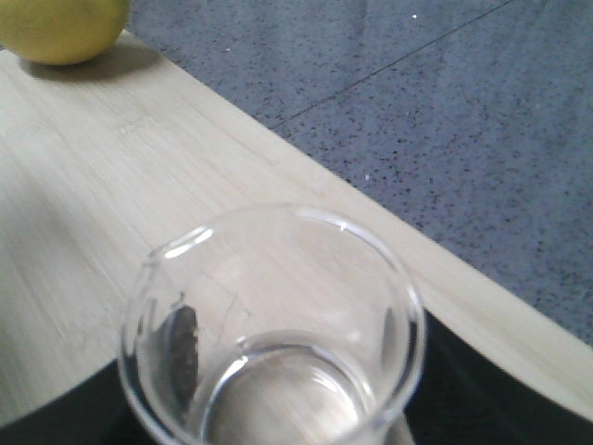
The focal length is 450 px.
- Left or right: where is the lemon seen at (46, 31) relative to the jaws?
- The answer is left.
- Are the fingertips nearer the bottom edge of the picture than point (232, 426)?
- No.
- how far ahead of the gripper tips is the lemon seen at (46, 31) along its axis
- 0.146 m from the fingertips.
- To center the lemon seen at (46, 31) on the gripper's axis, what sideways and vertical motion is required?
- The gripper should go 0.124 m left and 0.075 m up.
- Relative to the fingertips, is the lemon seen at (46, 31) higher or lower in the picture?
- The lemon seen at (46, 31) is higher in the picture.
